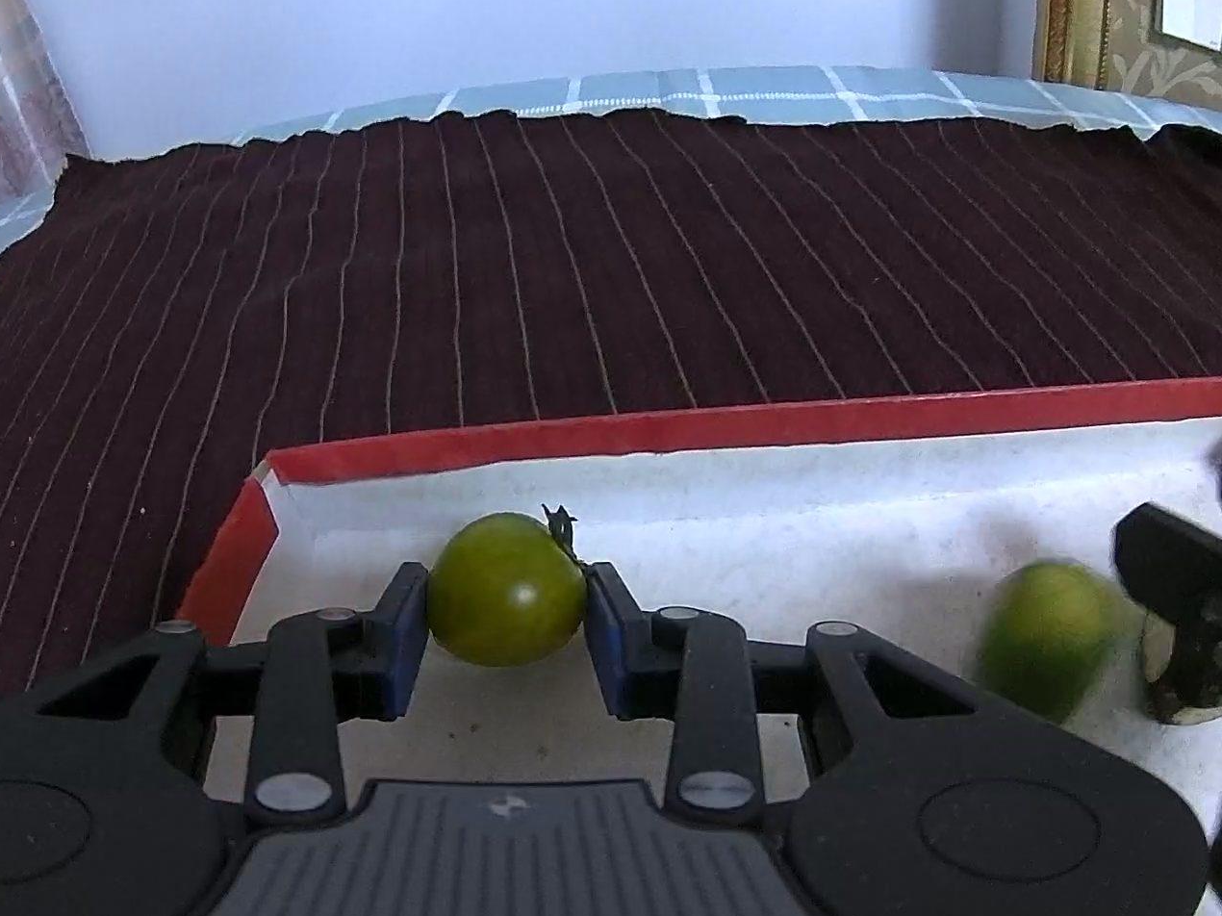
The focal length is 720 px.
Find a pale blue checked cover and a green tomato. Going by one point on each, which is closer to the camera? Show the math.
Pale blue checked cover: pixel (706, 89), depth ≈ 42.2 cm
Green tomato: pixel (504, 590), depth ≈ 13.4 cm
Compare the depths: 13.4 < 42.2
Answer: green tomato
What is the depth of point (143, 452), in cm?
24.9
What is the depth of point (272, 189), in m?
0.41
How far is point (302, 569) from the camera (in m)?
0.19
